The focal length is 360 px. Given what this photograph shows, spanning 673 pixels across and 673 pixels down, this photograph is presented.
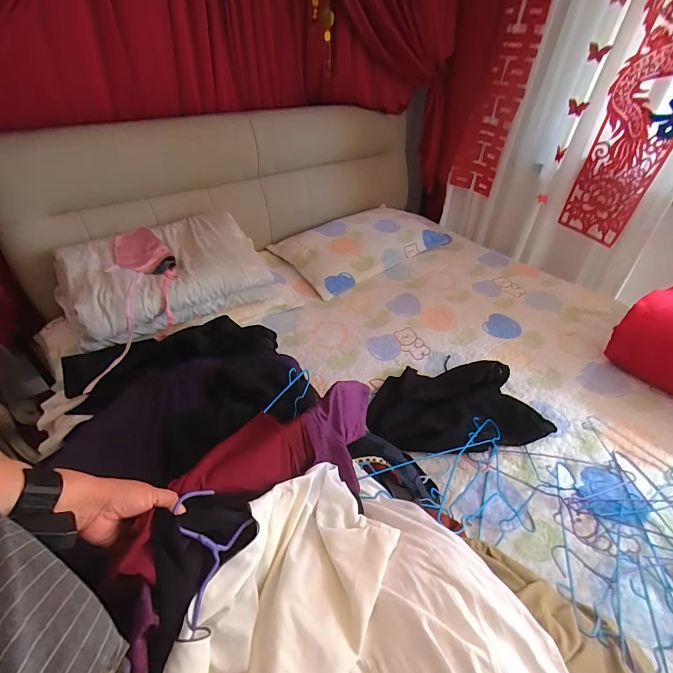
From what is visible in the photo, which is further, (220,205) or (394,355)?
(220,205)

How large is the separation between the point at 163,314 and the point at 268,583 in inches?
32.86

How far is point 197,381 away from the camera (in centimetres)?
74.0

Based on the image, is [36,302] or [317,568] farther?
[36,302]

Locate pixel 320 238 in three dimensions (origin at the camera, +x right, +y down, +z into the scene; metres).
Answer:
(-0.068, -0.429, 1.569)

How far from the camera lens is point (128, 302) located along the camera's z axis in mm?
1023

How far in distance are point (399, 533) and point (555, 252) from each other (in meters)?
1.55

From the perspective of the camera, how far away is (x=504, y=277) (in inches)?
60.61

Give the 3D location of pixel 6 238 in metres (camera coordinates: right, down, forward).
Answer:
(-1.099, -0.326, 1.191)

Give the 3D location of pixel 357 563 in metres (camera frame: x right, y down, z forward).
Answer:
(0.032, 0.348, 0.548)

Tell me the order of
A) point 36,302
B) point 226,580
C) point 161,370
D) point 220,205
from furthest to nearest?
point 220,205
point 36,302
point 161,370
point 226,580

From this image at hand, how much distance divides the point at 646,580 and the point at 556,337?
75.0 centimetres

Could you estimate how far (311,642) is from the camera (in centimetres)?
46.9

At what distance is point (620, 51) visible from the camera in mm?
1267

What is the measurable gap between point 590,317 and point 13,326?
6.671ft

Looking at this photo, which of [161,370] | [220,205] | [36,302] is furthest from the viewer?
[220,205]

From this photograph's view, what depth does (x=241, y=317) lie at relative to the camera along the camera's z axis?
124.5cm

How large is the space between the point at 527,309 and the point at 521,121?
0.92m

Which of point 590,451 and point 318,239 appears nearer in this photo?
point 590,451

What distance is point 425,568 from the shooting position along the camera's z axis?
0.55 m

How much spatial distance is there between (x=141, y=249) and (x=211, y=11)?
1.03m

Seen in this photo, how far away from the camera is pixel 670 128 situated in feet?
4.03

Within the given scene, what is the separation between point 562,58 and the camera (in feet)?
4.94
